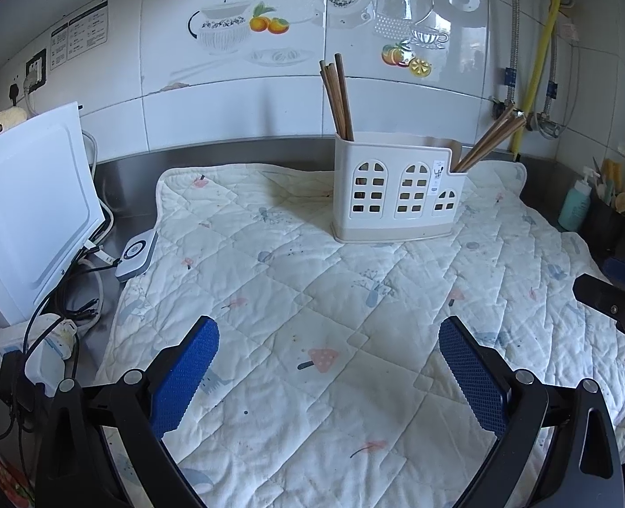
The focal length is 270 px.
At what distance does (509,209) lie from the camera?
1.564ft

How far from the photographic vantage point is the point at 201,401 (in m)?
0.192

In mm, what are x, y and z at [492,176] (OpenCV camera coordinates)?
(391, -166, 485)

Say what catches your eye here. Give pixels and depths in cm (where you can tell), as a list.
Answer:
- cream utensil holder [393, 194]: 33.9 cm
- power strip [29, 345]
- white appliance [24, 211]
- quilted white mat [326, 309]: 27.9 cm

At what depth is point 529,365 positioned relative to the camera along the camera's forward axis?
7.83 inches

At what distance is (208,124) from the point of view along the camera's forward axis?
0.417m

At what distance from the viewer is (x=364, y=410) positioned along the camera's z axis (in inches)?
7.52

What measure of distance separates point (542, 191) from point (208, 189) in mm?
805

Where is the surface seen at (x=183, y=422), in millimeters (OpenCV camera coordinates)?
(-106, 137, 174)

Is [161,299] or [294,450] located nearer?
[294,450]

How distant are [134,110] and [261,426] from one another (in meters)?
0.520

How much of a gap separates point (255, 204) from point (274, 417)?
35.0cm

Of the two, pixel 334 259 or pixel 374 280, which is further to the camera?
pixel 334 259

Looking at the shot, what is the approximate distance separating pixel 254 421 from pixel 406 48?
0.562 m

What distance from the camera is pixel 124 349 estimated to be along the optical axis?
222 millimetres

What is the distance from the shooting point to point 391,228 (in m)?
0.371

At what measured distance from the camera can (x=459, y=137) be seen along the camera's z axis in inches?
18.45

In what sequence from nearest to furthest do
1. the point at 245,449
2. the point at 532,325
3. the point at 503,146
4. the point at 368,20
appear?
the point at 245,449, the point at 532,325, the point at 368,20, the point at 503,146
